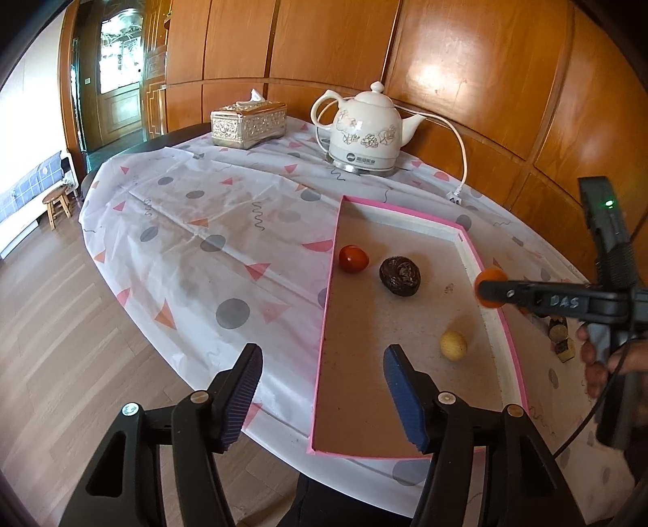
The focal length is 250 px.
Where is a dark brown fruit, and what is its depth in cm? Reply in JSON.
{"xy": [399, 273], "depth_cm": 23.9}
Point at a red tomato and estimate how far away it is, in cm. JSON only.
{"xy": [354, 258], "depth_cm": 24.8}
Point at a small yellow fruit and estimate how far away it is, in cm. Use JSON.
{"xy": [453, 343], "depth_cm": 19.3}
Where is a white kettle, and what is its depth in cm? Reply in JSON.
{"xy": [369, 132], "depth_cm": 40.0}
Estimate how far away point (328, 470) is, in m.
0.149
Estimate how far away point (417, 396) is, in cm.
7.5
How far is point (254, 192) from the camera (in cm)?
36.1
